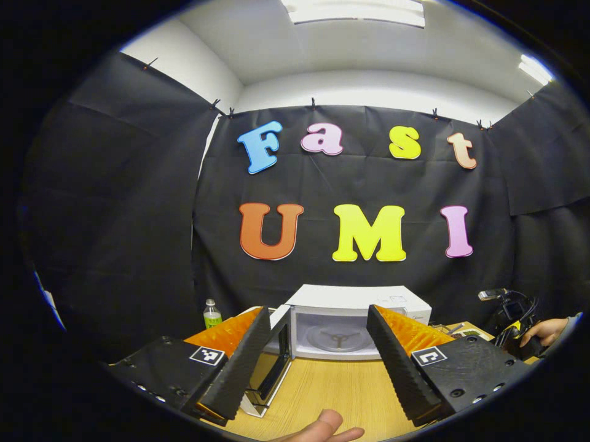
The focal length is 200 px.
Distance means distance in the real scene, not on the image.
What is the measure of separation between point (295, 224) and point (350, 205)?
27.5cm

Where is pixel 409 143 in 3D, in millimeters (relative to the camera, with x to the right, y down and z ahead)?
(605, -495, 864)

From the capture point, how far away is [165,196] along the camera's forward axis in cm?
79.7

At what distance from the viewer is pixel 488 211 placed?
0.667 metres

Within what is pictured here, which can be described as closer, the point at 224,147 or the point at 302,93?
the point at 224,147

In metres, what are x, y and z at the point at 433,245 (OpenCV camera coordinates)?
(0.635, 0.128, 0.737)

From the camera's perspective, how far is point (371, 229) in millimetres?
840

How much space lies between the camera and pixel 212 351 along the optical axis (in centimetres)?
6.8

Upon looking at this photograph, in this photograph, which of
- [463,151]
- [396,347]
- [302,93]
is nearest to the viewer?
[396,347]

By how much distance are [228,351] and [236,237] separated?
0.892 metres

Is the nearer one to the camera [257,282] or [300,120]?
[257,282]

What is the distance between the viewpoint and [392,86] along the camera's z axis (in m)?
1.037

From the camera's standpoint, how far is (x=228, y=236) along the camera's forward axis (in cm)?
93.5

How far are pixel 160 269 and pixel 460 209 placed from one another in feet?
4.916

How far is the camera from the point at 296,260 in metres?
0.870

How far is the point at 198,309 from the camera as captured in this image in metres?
0.881

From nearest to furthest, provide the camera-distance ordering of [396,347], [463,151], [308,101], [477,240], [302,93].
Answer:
[396,347] < [477,240] < [463,151] < [308,101] < [302,93]

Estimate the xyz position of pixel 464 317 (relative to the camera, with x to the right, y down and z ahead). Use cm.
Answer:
(85.1, 57.8, 60.5)

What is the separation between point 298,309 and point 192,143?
104.5 cm

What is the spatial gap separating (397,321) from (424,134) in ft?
3.918

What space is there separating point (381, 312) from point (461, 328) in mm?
861

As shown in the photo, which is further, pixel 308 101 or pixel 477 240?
pixel 308 101

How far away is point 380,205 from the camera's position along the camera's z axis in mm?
857
